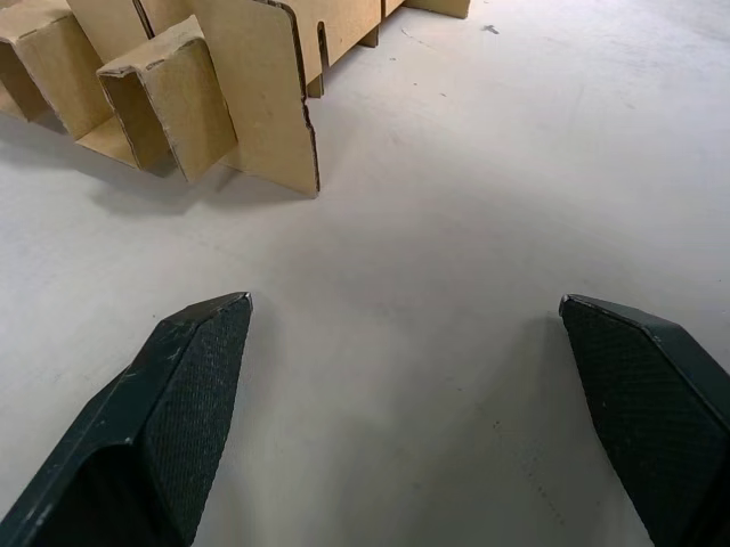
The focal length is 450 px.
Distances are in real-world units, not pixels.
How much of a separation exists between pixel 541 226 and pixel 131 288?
0.345 ft

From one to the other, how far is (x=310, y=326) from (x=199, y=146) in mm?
56

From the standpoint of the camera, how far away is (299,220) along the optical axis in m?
0.122

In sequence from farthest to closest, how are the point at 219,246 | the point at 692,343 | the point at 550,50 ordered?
the point at 550,50 → the point at 219,246 → the point at 692,343

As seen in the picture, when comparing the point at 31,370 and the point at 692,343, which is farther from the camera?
the point at 31,370

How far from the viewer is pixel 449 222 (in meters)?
0.121

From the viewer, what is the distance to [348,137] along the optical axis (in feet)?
0.468

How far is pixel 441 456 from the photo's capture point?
83 mm

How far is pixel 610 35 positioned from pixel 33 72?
0.214 meters

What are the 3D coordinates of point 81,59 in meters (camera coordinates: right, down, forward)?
(-0.081, -0.062, 0.128)

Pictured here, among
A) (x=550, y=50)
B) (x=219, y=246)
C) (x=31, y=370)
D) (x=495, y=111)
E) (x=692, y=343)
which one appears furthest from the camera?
(x=550, y=50)

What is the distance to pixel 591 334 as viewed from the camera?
3.55 inches

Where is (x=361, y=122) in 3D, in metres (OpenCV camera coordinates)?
(-0.001, -0.050, 0.147)

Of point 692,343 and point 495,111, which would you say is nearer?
point 692,343

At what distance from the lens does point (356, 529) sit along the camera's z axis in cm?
7.6

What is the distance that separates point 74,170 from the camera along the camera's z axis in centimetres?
13.4

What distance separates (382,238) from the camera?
11.7 centimetres

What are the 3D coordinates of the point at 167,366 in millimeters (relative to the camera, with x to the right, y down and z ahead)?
(-30, 14, 67)

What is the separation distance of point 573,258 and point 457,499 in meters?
0.067

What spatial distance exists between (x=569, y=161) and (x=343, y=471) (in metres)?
0.112

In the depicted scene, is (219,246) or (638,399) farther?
(219,246)

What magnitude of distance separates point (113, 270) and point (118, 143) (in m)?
0.044

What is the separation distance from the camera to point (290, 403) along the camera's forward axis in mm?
90
